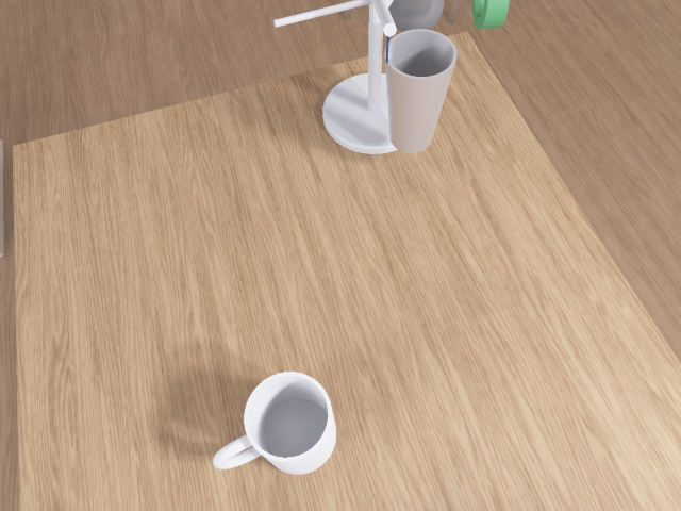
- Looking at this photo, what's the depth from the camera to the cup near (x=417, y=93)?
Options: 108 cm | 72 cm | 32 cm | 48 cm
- 48 cm
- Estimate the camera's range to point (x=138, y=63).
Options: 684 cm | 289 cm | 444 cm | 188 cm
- 188 cm
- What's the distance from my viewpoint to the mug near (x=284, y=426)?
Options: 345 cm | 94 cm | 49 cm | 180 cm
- 49 cm
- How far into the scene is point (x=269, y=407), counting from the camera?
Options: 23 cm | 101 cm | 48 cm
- 48 cm
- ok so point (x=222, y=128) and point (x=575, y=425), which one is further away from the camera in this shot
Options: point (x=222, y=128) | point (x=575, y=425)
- point (x=222, y=128)
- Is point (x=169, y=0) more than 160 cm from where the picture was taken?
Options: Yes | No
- Yes
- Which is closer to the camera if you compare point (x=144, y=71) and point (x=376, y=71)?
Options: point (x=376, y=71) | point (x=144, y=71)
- point (x=376, y=71)
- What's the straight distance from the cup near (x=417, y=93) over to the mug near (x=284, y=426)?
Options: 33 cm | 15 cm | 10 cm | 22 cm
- 33 cm
